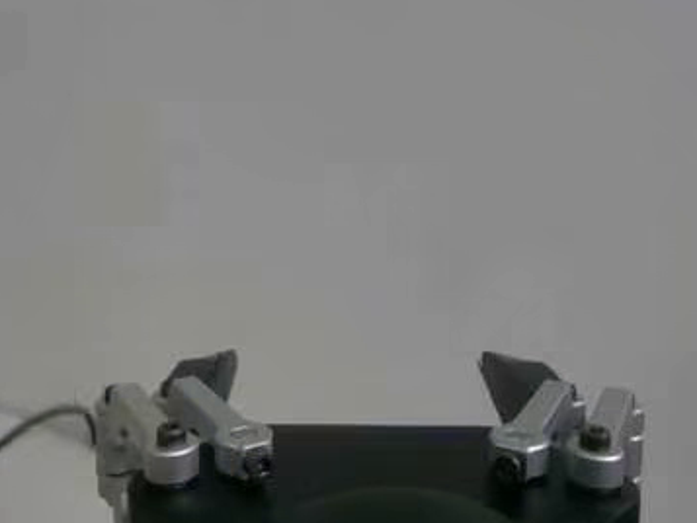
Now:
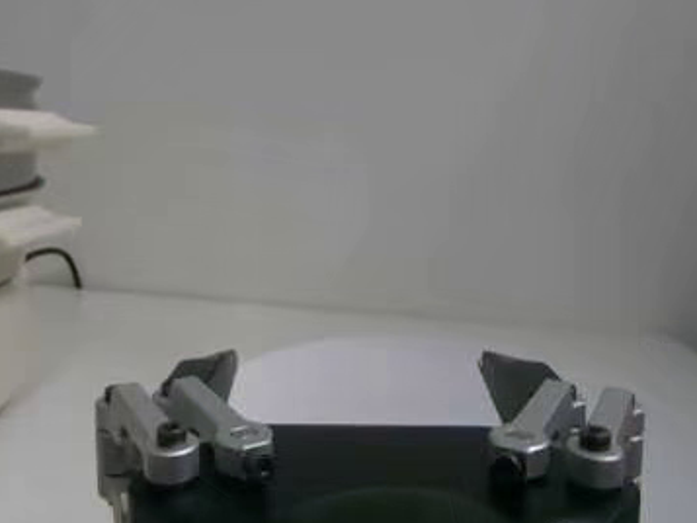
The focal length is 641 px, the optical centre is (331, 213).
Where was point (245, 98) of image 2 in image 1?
[316, 284]
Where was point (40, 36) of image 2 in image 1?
[93, 161]
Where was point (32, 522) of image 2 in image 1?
out of view
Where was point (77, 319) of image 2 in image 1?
out of view
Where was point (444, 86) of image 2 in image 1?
[598, 325]
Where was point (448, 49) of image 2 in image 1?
[613, 274]
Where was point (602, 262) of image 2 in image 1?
out of view
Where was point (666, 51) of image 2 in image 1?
out of view
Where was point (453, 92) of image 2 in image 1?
[612, 336]
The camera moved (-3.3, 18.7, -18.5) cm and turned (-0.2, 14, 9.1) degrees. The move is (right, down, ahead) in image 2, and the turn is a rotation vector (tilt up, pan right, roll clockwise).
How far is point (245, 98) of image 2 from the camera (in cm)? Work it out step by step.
In image 1: (316, 284)
Lens distortion: small
Without the rotation = (316, 284) rotated by (0.2, -14, -9.1) degrees = (168, 298)
Parallax in y = 298 - 98 = 200 px
Pixels from centre = 298 - 213 = 85 px
Depth = (focal length × move down - pixels from centre × move ahead) / parallax = (641 × 18.7 - 85 × (-18.5)) / 200 = (11986.7 - (-1572.5)) / 200 = 13559.2 / 200 = 67.8 cm
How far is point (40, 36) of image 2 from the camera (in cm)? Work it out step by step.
In image 1: (93, 161)
Lens distortion: small
Without the rotation = (93, 161) rotated by (0.2, -14, -9.1) degrees = (-113, 209)
Parallax in y = 209 - 36 = 173 px
Pixels from centre = 209 - 213 = -4 px
Depth = (focal length × move down - pixels from centre × move ahead) / parallax = (641 × 18.7 - (-4) × (-18.5)) / 173 = (11986.7 - 74) / 173 = 11912.7 / 173 = 68.9 cm
